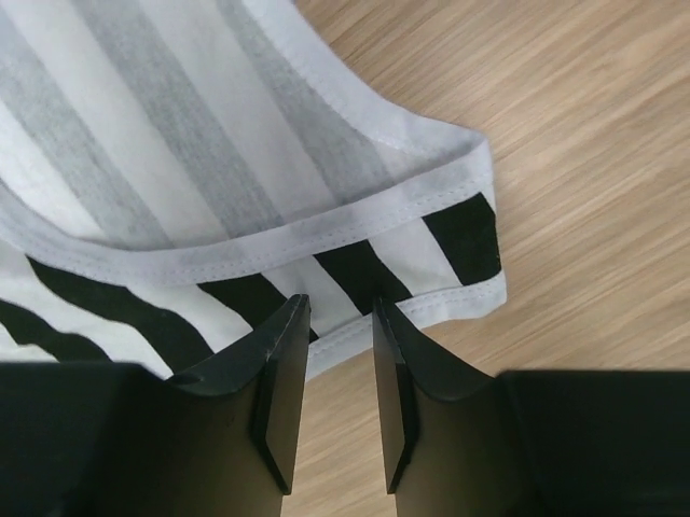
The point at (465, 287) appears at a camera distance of 14.6 cm.
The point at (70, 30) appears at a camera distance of 12.4 cm.
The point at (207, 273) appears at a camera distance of 15.1 cm.
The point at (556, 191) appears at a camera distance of 13.6 cm.
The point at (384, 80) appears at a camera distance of 12.6 cm.
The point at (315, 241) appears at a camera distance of 14.4 cm.
